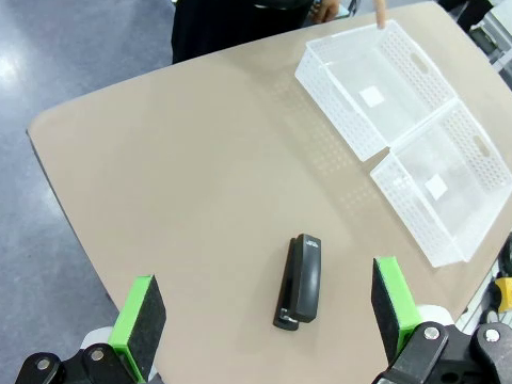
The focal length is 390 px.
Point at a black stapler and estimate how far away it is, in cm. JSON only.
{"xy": [301, 281], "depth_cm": 43.4}
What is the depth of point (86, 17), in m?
1.74
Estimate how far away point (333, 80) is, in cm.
57.8
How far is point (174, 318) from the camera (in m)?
0.42
